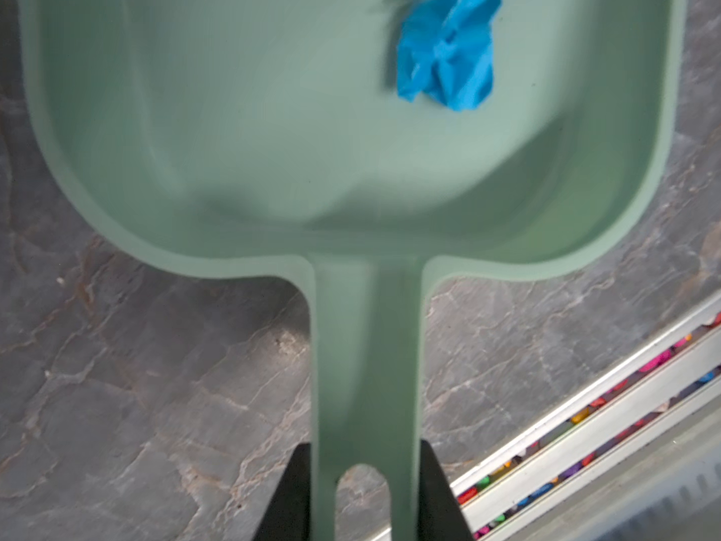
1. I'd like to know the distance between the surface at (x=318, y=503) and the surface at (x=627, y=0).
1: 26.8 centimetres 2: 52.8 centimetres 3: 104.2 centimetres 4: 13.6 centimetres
4
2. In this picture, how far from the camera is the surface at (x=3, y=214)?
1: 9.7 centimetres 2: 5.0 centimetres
1
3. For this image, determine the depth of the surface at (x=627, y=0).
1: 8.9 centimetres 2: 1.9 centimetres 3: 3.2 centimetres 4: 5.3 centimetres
1
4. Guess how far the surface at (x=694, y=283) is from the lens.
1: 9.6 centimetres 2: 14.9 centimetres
2
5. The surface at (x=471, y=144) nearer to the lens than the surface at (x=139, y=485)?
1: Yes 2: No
1
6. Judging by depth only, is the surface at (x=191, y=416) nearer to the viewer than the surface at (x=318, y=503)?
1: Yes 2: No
2
